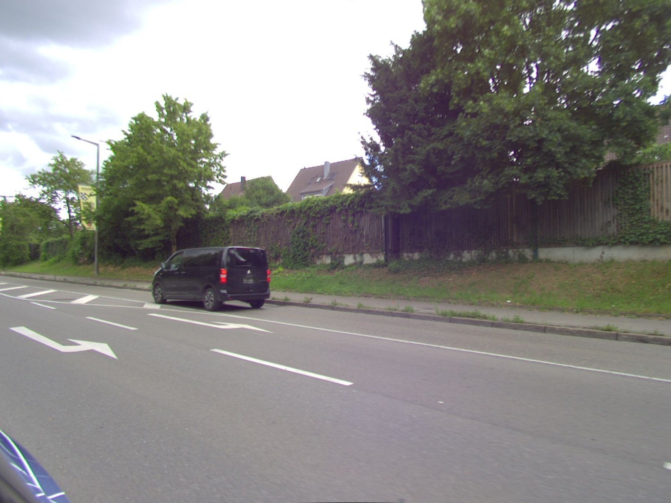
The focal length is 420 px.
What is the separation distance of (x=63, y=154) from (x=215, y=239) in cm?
2876

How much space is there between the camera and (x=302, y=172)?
58.9 metres

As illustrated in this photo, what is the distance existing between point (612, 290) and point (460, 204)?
5.32 m

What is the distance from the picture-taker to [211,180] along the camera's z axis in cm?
2776

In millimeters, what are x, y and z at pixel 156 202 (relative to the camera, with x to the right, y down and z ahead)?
(-12088, -3239, 28936)

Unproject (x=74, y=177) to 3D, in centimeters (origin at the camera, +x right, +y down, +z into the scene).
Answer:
(-2912, -805, 4822)

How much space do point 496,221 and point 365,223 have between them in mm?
5734

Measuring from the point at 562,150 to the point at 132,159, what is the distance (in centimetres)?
2820

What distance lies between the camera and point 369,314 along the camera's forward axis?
12019 millimetres

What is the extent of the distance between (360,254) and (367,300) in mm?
4549

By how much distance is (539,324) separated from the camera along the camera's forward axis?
8.94 metres

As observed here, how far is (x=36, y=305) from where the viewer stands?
564 inches

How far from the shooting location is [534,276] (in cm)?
1337

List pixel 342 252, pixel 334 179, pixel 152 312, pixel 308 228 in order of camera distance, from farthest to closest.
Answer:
1. pixel 334 179
2. pixel 308 228
3. pixel 342 252
4. pixel 152 312

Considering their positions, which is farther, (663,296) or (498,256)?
(498,256)

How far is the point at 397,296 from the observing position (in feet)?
47.7

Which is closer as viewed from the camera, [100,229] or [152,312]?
[152,312]

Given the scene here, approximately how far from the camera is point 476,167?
13503 millimetres

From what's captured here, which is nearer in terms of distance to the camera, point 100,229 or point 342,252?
point 342,252

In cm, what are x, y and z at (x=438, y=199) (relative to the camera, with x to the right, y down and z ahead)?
(378, -187, 1518)

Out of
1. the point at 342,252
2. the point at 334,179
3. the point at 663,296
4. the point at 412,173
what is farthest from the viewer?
the point at 334,179

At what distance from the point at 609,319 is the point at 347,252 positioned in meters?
11.8

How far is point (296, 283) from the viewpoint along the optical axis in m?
12.5
